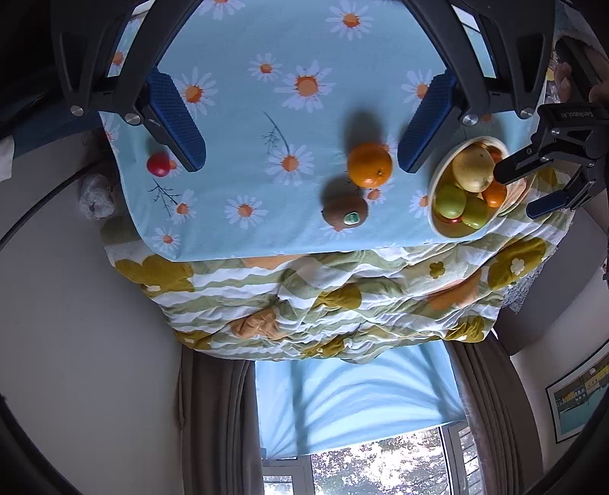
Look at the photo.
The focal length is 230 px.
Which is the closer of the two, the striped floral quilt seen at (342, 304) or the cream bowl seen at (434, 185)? The cream bowl sits closer.
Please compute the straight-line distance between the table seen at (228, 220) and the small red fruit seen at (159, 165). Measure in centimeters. Estimated: 13.5 cm.
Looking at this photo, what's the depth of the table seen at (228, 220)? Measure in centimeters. I'd say 34.4 cm.
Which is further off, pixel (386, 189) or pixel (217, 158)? It's pixel (386, 189).
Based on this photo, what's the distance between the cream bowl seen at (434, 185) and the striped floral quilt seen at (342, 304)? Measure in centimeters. It comes to 56.7 cm.
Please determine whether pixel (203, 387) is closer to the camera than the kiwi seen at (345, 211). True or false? false
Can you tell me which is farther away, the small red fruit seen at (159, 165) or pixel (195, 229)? Pixel (195, 229) is further away.
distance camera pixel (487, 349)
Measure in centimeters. Maybe 106.8 cm.
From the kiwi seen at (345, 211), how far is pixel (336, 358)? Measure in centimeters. They're about 136.2 cm apart.
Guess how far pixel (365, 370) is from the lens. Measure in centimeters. Depth: 130.4 cm.
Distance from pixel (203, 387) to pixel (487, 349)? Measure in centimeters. Close to 182.6 cm.
